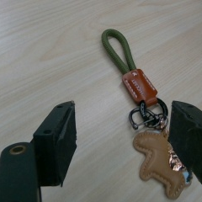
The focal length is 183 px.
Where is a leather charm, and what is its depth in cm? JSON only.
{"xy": [160, 161], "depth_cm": 15.8}
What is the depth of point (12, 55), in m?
0.19
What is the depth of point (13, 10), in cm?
22.2
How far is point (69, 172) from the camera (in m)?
0.15
